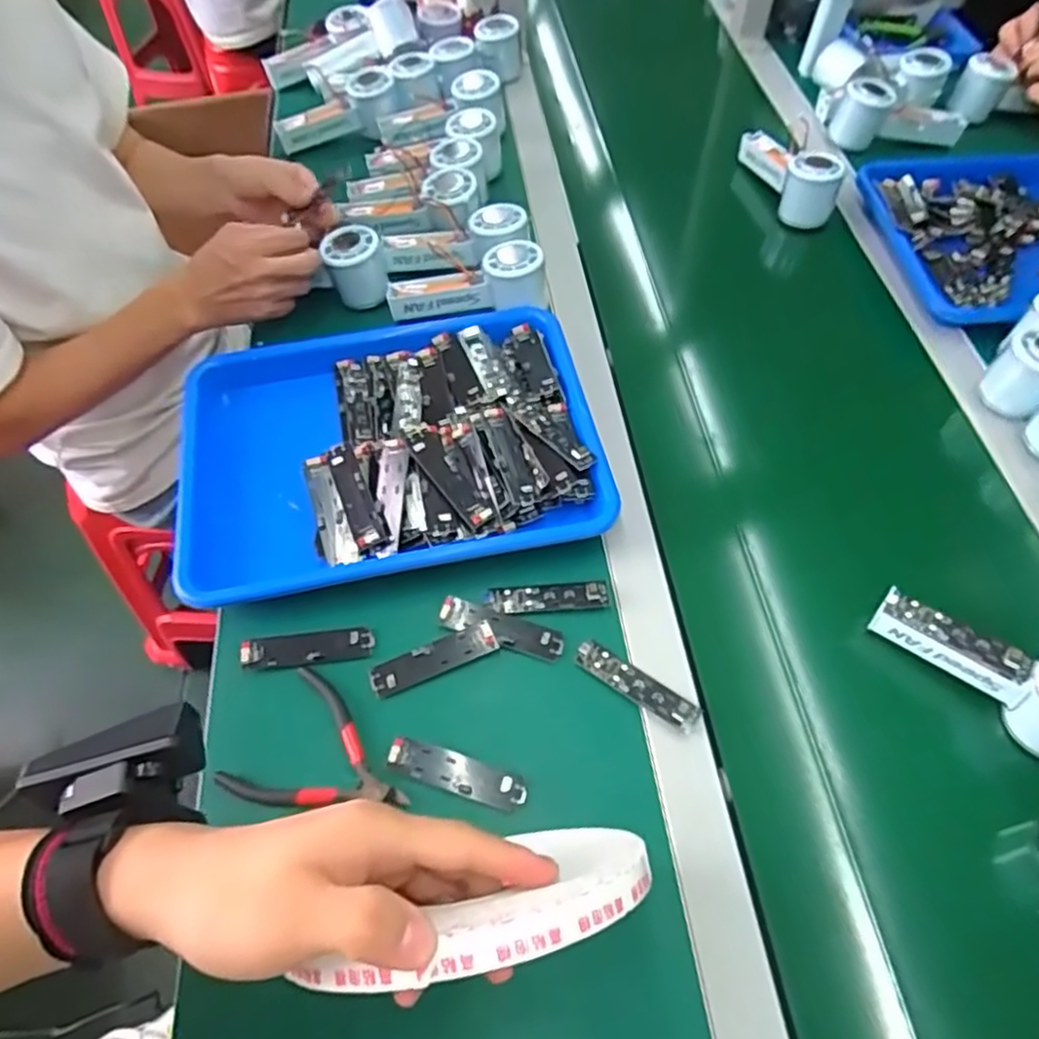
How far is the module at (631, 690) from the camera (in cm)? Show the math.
Opposite edges: (577, 649), (696, 724)
Physical size ≈ 9.8 cm
Size in pixels = √((696 − 577)² + (724 − 649)²) = 141 px
Focal length ≈ 700 px
Distance from the camera = focal length × physical size / size in pixels = 700 × 9.8 / 141 = 48.7 cm
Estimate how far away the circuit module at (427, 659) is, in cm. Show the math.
Opposite edges: (371, 687), (493, 633)
Physical size ≈ 9.6 cm
Size in pixels = √((493 − 371)² + (687 − 633)²) = 133 px
Distance from the camera = focal length × physical size / size in pixels = 700 × 9.6 / 133 = 50.5 cm
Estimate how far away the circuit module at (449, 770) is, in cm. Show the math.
Opposite edges: (388, 750), (527, 798)
Physical size ≈ 9.6 cm
Size in pixels = √((527 − 388)² + (798 − 750)²) = 147 px
Distance from the camera = focal length × physical size / size in pixels = 700 × 9.6 / 147 = 45.7 cm
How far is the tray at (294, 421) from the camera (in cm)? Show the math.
Opposite edges: (176, 522), (602, 441)
Physical size ≈ 36.3 cm
Size in pixels = √((602 − 176)² + (522 − 441)²) = 434 px
Distance from the camera = focal length × physical size / size in pixels = 700 × 36.3 / 434 = 58.5 cm
